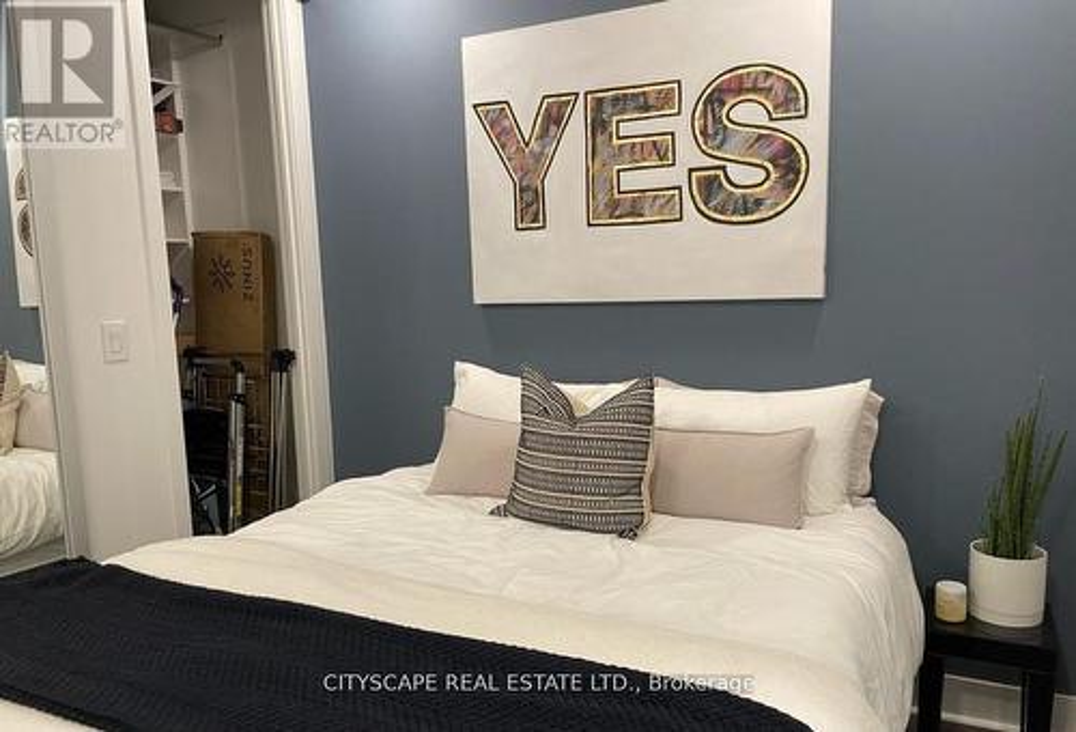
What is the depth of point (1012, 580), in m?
1.87
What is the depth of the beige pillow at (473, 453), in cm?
224.8
